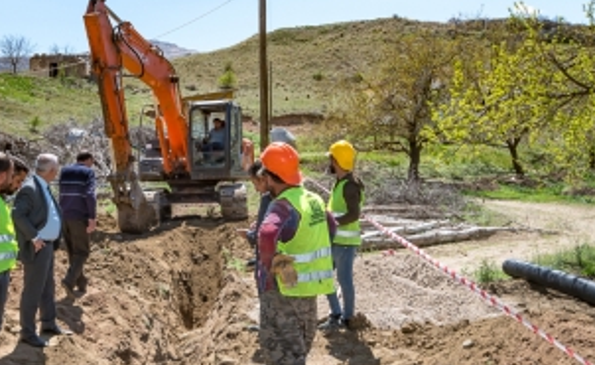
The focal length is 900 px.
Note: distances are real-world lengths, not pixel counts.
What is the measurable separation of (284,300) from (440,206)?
13.5 meters

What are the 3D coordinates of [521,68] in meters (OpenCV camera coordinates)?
(2.67, -1.36, 11.34)

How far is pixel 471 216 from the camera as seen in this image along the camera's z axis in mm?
18571

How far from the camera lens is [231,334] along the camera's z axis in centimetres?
925

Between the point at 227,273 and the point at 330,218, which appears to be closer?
the point at 330,218

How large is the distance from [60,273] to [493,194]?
16.6 m

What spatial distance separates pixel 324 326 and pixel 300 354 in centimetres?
272

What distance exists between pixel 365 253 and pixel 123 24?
18.1 feet

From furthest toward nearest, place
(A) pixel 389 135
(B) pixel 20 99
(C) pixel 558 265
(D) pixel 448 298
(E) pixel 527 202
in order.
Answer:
(B) pixel 20 99 > (A) pixel 389 135 > (E) pixel 527 202 > (C) pixel 558 265 > (D) pixel 448 298

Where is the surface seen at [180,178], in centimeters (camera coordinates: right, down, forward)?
(-231, -8, 1764)

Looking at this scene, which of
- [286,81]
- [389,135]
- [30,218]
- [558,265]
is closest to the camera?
[30,218]

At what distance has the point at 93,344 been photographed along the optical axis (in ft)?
28.1

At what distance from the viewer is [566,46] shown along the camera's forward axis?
461 inches

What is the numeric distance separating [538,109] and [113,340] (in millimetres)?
5745

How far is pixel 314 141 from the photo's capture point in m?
39.6

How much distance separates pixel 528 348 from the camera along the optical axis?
693cm

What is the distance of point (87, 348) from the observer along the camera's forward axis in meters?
8.35

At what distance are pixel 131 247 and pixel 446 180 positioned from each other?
57.9ft

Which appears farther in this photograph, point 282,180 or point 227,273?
point 227,273

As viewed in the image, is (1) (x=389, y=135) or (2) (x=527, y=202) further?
(1) (x=389, y=135)

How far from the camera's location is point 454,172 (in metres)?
32.2

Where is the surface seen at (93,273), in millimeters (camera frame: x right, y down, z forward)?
(-2624, 1164, 11350)

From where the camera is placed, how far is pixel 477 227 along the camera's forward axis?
16513mm
